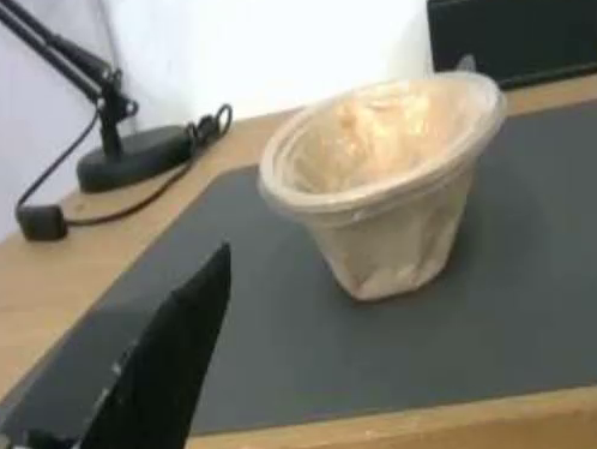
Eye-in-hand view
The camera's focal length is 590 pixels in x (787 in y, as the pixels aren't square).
Find the distance between the spot at pixel [170, 445] and the camera. Roughly is fine.
104 millimeters
Distance of the spot at pixel [24, 263] from the lens? Roughly is fine.
597 millimeters
Compared with the spot at pixel [136, 65], is the spot at pixel [264, 323] closer to the camera? (yes/no)
Yes
Range to the spot at pixel [47, 249]? Roughly is fine.
621 millimeters
The spot at pixel [385, 305] and the spot at pixel [163, 118]: which of them is farther from the lens?
The spot at pixel [163, 118]
I want to know how far the spot at pixel [170, 445] is from the spot at pixel [163, 118]. Roughly is fine.
895 millimeters
